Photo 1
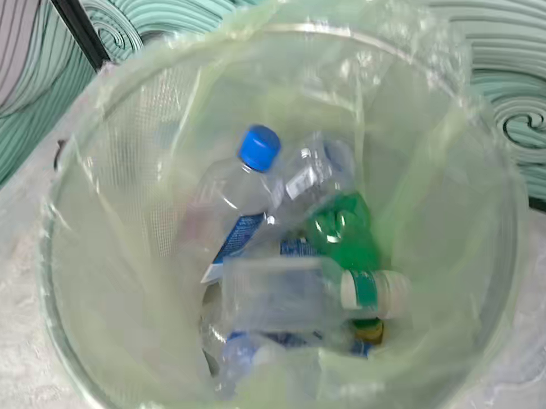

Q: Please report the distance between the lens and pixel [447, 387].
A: 159 millimeters
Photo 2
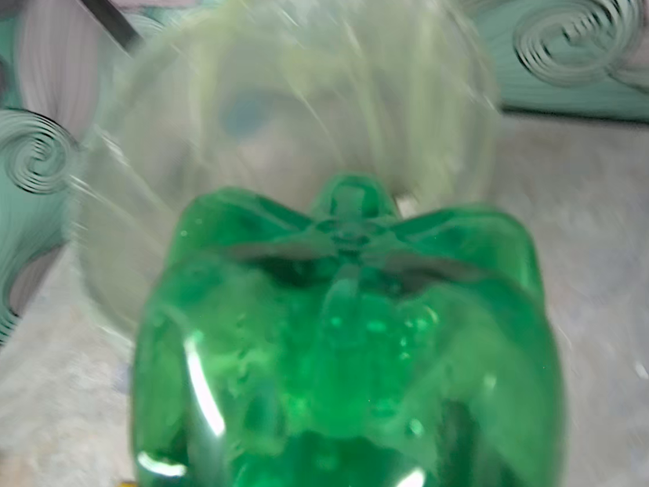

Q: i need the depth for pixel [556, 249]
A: 419 millimeters
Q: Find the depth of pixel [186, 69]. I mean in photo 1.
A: 270 millimeters
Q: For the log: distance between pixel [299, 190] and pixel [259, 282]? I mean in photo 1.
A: 88 millimeters
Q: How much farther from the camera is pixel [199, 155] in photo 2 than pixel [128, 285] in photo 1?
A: 77 millimeters
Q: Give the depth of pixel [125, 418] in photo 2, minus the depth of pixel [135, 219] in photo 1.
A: 232 millimeters
